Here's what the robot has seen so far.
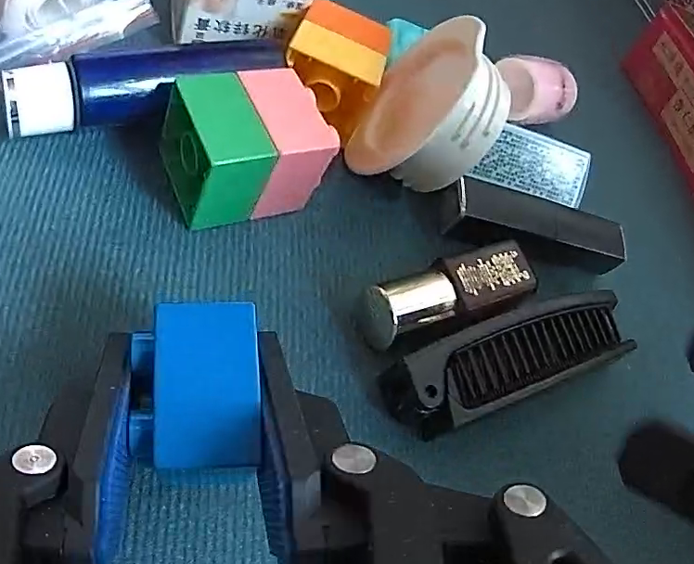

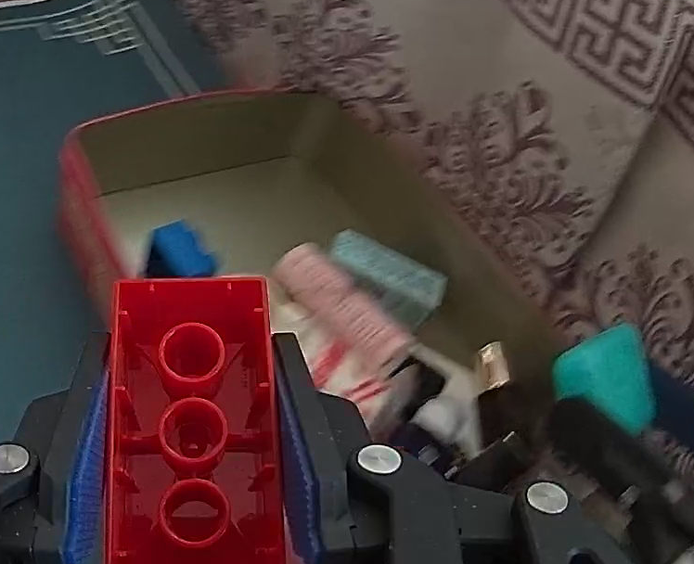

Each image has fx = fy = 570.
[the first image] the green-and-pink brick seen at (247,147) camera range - 0.138 metres.
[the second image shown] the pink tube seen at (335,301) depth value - 0.249 metres.
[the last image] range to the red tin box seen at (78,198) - 0.230 metres.
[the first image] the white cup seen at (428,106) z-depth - 0.158 metres.
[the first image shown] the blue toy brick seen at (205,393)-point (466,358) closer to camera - The blue toy brick seen at (205,393).
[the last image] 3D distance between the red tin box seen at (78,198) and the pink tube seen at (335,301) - 0.123 metres.
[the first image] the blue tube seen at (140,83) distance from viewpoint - 0.143 metres.
